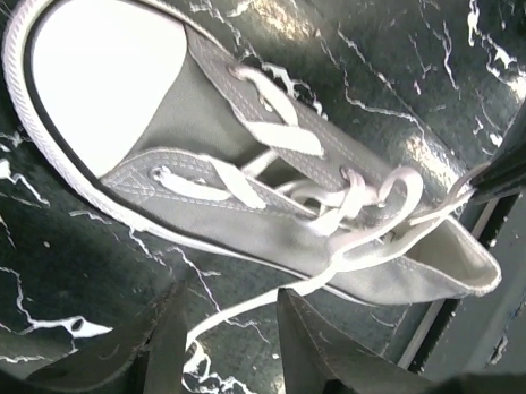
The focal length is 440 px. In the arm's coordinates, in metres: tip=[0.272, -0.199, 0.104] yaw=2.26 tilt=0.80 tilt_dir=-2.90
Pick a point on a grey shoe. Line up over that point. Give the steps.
Grey shoe: pixel (175, 136)
Where the gripper would land: (164, 249)
Error right in the picture ≈ -0.006 m, ignoring height (the point only appears right of the landing spot because of the viewpoint)
Error up in the picture ≈ 0.056 m
Picture right, in the arm's axes = (cos(yaw), sin(yaw)) = (cos(2.26), sin(2.26)) = (-0.636, 0.772)
Picture up, in the arm's axes = (-sin(yaw), cos(yaw)) = (-0.772, -0.636)
Move = error right × picture right + error up × picture up = -0.006 × (-0.636, 0.772) + 0.056 × (-0.772, -0.636) = (-0.039, -0.040) m
New position = tip + move = (0.272, -0.199) + (-0.039, -0.040) = (0.233, -0.239) m
Distance to move = √((-0.039)² + (-0.040)²) = 0.056 m
Lined up already (within 0.02 m)? 0.056 ≥ 0.02, so no
